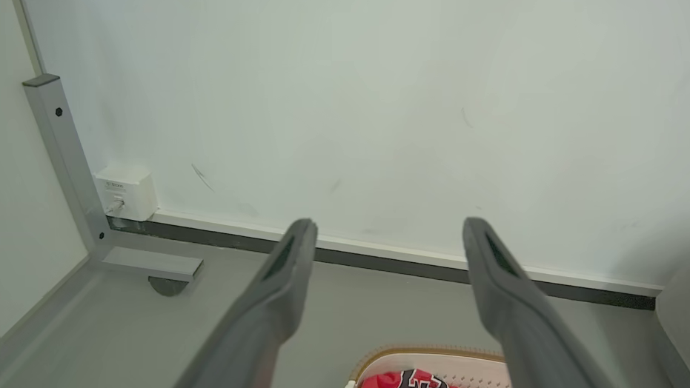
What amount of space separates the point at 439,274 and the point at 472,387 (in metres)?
0.296

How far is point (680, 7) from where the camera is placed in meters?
0.445

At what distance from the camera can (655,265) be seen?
66.9 cm

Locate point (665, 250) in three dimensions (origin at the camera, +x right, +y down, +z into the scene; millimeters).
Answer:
(639, 113, 647)

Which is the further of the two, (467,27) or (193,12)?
(193,12)

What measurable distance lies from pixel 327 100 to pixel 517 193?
379mm

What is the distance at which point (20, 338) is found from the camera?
553mm

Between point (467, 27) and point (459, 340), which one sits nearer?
point (467, 27)

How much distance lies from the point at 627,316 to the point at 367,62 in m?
0.752

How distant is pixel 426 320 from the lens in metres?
0.677

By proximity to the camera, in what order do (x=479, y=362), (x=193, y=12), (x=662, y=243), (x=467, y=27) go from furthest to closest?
(x=662, y=243)
(x=193, y=12)
(x=467, y=27)
(x=479, y=362)

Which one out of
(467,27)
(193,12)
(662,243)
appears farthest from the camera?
(662,243)

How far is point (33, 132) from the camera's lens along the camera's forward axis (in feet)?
1.691

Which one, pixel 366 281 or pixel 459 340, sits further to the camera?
pixel 366 281

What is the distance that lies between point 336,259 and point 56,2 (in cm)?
65.1

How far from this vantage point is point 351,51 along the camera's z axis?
0.560 m

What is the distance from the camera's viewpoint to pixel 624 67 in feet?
1.635

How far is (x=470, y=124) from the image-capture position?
0.586 m

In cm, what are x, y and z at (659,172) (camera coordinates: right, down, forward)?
(54.9, -3.8, 56.9)

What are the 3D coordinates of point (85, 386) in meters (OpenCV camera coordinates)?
(-0.380, 0.282, 0.544)

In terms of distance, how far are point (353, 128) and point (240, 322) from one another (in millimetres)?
572

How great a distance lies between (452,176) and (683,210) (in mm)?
439

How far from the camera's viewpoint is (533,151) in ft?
1.937
